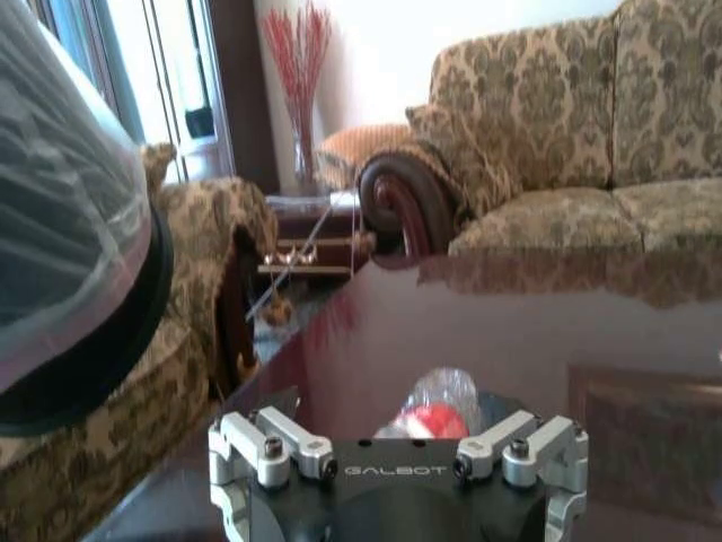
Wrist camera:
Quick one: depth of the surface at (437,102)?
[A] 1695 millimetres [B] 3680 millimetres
A
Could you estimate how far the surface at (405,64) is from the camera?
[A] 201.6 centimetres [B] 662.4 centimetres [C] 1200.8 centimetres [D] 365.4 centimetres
A
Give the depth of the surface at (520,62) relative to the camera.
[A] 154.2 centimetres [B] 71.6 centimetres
A
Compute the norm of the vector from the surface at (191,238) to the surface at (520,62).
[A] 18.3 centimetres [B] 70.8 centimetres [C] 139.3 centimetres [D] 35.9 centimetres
C
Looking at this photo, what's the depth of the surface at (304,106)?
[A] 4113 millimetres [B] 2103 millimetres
B
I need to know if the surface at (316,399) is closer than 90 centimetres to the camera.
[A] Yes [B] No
A
